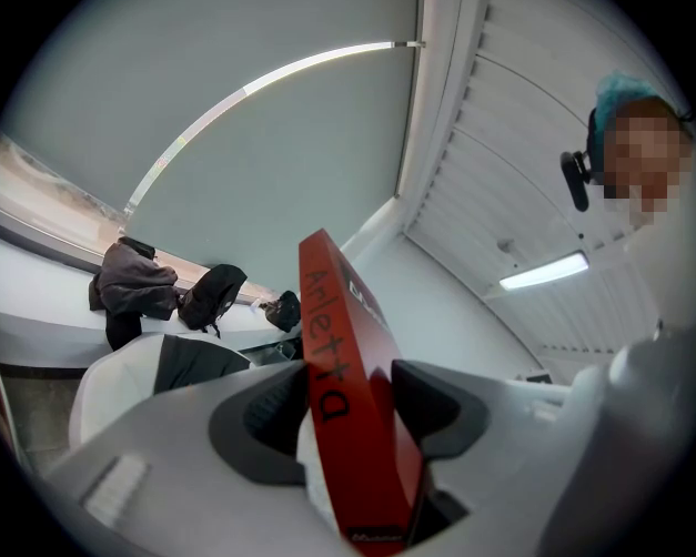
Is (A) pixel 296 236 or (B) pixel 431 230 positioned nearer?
(A) pixel 296 236

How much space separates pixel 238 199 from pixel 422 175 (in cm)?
192.6

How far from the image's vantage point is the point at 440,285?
2.832m

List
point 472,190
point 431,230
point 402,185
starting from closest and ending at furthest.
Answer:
1. point 472,190
2. point 402,185
3. point 431,230

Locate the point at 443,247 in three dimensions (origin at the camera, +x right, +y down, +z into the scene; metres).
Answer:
(1.792, -0.577, 2.866)

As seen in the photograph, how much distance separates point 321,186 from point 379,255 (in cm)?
212.4

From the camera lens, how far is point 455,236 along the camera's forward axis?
239.4 cm

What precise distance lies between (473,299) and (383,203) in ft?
7.977

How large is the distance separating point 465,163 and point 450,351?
2.830 meters

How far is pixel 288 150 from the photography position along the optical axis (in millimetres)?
697

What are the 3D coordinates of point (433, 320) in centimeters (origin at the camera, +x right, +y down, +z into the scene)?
(149.5, 73.1, 269.5)

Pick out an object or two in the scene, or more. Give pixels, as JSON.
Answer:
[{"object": "book", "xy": [345, 373]}]

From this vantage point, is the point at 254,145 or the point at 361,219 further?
the point at 361,219

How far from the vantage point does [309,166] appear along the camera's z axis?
2.853 feet

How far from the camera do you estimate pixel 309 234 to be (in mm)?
1365

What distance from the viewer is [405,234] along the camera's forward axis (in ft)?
10.001

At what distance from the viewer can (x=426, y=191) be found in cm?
204.2

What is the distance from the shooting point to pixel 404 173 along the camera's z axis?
1751 mm
